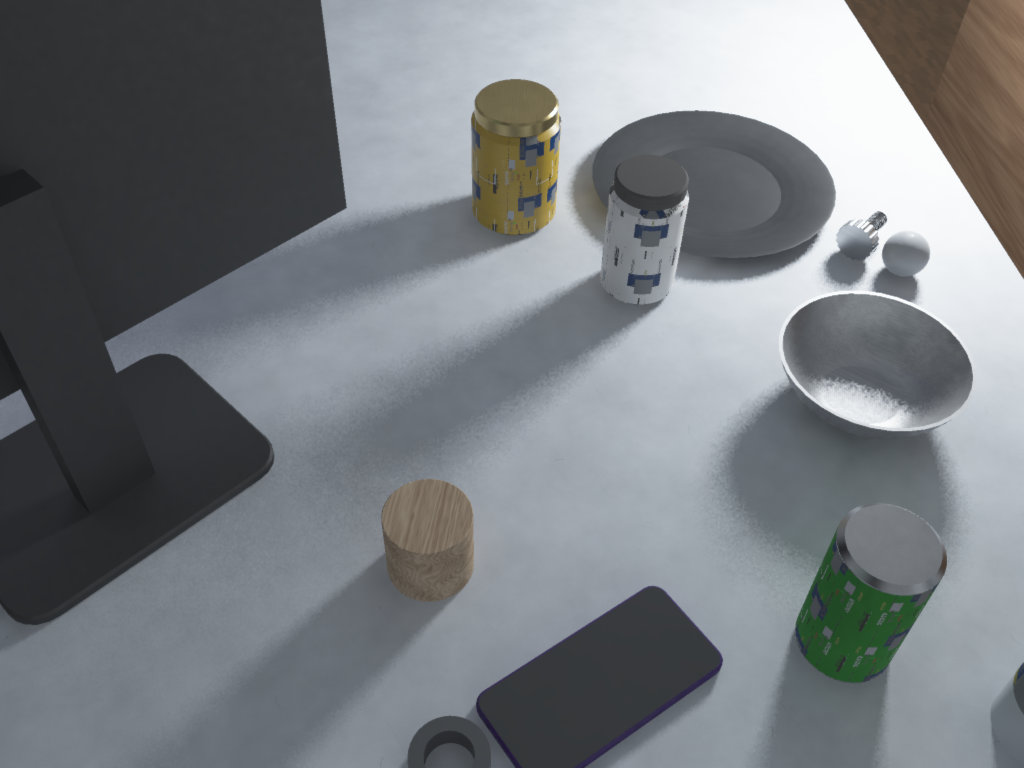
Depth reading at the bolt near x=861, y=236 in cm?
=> 96.6 cm
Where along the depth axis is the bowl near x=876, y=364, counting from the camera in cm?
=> 88.8 cm
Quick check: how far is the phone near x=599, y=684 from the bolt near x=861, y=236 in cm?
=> 51.8 cm
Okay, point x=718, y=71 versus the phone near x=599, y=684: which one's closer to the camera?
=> the phone near x=599, y=684
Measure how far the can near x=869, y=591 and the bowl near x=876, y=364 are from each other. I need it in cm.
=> 32.5 cm
